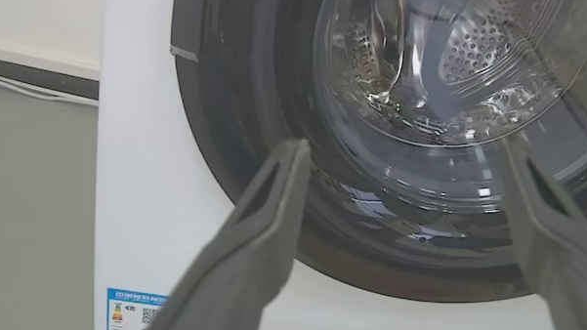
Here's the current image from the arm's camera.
Say whether point <475, 119> is located less than 0.2 m from the camera that shot this. Yes or no?
No.
How far would I have to move to get from point <171, 61> to point <87, 188> in a straight line?
0.419 m.
How far into the scene is point <350, 103>, counting from the camera?
0.402 m.
What distance separates point <87, 188> from the camera?
0.747 m.
How far back from the lens is point <11, 42>?
0.818 m.
